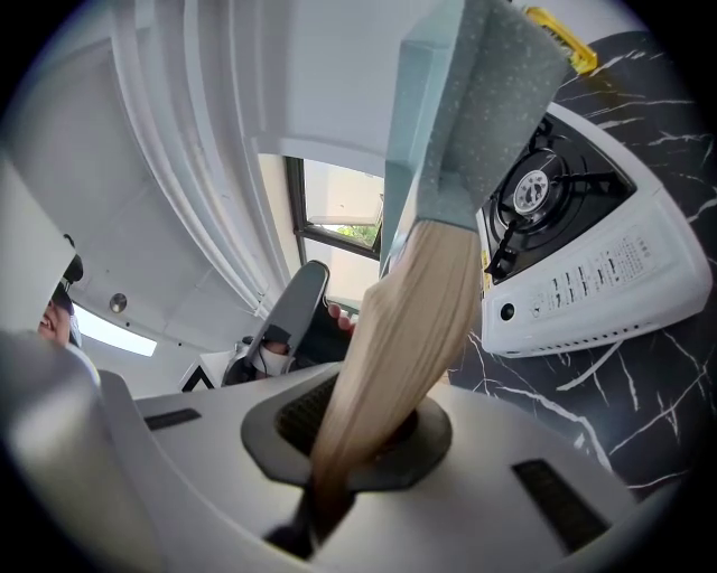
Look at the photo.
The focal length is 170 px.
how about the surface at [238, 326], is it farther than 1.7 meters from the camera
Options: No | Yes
Yes

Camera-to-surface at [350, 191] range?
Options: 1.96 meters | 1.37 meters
1.37 meters

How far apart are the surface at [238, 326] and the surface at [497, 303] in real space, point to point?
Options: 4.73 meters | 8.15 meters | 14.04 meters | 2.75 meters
4.73 meters

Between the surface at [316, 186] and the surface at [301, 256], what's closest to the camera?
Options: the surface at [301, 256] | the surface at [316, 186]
the surface at [316, 186]

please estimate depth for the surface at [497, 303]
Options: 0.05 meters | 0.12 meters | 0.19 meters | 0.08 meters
0.19 meters

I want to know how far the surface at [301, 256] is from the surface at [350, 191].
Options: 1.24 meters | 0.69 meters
1.24 meters

